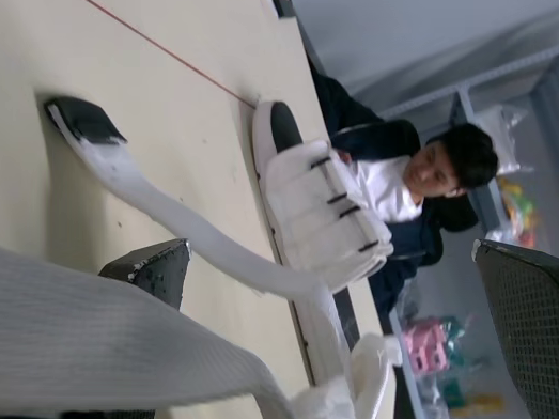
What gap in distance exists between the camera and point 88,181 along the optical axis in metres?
0.13

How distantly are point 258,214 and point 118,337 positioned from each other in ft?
0.72

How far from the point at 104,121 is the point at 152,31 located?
84 millimetres

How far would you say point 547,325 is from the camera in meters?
0.07

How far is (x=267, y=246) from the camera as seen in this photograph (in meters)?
0.28

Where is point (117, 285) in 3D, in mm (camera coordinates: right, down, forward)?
(-26, 12, 68)

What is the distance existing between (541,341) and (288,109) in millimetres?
306

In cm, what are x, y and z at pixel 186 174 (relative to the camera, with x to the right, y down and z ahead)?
(-4.1, -1.5, 18.9)

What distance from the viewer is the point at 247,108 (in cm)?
32.0

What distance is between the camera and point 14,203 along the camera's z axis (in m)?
0.10

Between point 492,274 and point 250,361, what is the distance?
0.192 ft

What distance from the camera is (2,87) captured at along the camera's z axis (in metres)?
0.11

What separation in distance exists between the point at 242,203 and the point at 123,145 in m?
0.12

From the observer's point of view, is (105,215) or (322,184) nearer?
(105,215)

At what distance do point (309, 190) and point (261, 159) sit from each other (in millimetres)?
41

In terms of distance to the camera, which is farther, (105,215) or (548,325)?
(105,215)

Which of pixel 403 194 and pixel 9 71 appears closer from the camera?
pixel 9 71

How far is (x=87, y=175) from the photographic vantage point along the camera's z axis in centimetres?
12.7

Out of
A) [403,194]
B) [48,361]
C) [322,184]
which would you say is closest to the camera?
[48,361]

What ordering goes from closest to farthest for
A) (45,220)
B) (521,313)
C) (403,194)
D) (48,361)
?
(48,361) → (521,313) → (45,220) → (403,194)

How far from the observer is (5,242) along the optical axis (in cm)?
9.7

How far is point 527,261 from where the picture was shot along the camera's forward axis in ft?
0.25

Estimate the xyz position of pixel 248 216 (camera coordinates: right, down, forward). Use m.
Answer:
(-0.019, 0.004, 0.262)
